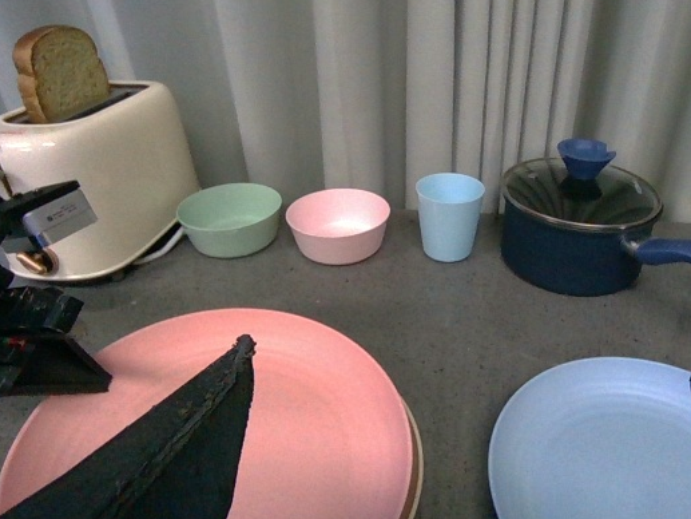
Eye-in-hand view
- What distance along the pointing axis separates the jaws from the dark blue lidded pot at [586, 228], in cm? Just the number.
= 36.4
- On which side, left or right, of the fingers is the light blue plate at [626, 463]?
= right
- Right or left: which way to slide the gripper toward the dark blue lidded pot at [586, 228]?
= right
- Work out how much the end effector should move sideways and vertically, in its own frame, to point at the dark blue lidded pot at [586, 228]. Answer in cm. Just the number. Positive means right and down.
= [14.3, 16.9]
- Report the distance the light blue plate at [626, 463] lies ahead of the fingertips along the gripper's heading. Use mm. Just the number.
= 170
